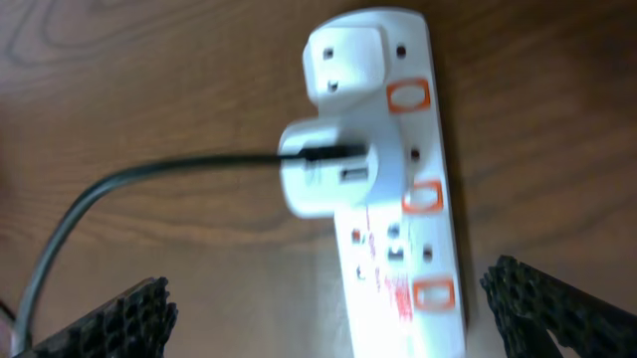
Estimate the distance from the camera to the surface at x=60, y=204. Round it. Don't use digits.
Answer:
Forty centimetres.
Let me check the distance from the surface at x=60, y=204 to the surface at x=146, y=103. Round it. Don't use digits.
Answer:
Twenty-one centimetres.
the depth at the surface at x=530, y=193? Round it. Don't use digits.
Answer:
Seventeen centimetres.
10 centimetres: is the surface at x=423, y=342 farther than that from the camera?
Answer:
Yep.
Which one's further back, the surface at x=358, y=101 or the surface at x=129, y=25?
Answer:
The surface at x=129, y=25.
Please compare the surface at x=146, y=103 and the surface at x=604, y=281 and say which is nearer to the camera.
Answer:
The surface at x=604, y=281.
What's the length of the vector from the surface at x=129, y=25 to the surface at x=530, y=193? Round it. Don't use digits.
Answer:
Thirty-five centimetres.
